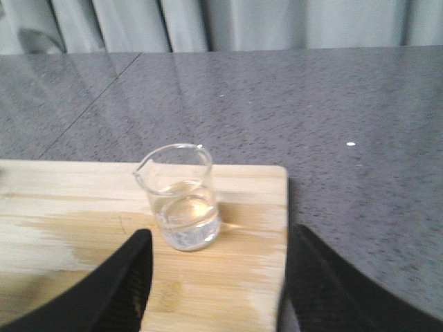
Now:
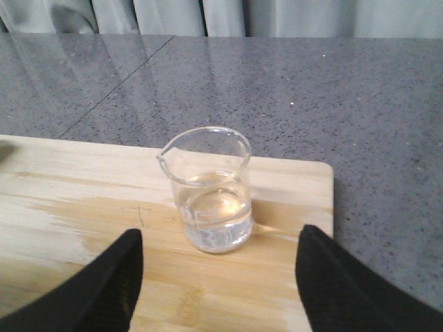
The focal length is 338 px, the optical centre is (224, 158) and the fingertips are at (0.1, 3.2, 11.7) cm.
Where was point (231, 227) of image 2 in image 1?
[201, 227]
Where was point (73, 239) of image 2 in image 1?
[63, 250]
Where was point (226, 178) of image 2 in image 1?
[194, 186]
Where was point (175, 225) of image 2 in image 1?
[153, 230]
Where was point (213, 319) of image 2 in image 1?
[190, 305]
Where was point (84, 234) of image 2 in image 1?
[72, 244]
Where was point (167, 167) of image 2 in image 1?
[143, 181]
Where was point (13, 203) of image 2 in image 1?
[3, 222]
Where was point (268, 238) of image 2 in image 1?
[234, 234]
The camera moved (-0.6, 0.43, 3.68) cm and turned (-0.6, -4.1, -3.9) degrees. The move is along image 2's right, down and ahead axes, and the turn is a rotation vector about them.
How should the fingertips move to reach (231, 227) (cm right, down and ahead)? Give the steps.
Same point in image 1: (201, 227)
Lens distortion: small
With the camera's turn undone = (201, 227) rotated by (0.6, 4.1, 3.9) degrees = (221, 222)
Parallax in x = 221 - 231 = -10 px
Pixels from centre = 221 - 224 = -3 px
Depth = (focal length * move right - pixels from centre * move ahead) / parallax = (338 * (-0.6) - (-3) * 3.68) / (-10) = (-202.8 - (-11.04)) / (-10) = -191.76 / (-10) = 19.2 cm
Right of the camera = (x - centre x) * depth / focal length = (231 - 224) * 19.2 / 338 = 0.4 cm
Down from the camera = (y - centre y) * depth / focal length = (227 - 158) * 19.2 / 338 = 3.9 cm
From the fingertips = (right, down, depth) - fingertips = (0.4, 3.9, 19.2) - (0.1, 3.2, 11.7) = (0.3, 0.7, 7.5) cm
Is that point where the fingertips would close? no
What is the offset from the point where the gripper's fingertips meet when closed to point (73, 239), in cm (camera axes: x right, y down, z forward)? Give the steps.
Same point in image 1: (63, 250)
Lens distortion: small
With the camera's turn undone = (63, 250) rotated by (0.6, 4.1, 3.9) degrees = (87, 233)
Parallax in x = 87 - 73 = 14 px
Pixels from centre = 87 - 224 = -137 px
Depth = (focal length * move right - pixels from centre * move ahead) / parallax = (338 * (-0.6) - (-137) * 3.68) / 14 = (-202.8 - (-504.16)) / 14 = 301.36 / 14 = 21.5 cm
Right of the camera = (x - centre x) * depth / focal length = (73 - 224) * 21.5 / 338 = -9.6 cm
Down from the camera = (y - centre y) * depth / focal length = (239 - 158) * 21.5 / 338 = 5.2 cm
From the fingertips = (right, down, depth) - fingertips = (-9.6, 5.2, 21.5) - (0.1, 3.2, 11.7) = (-9.7, 2.0, 9.8) cm
Is that point where the fingertips would close? no
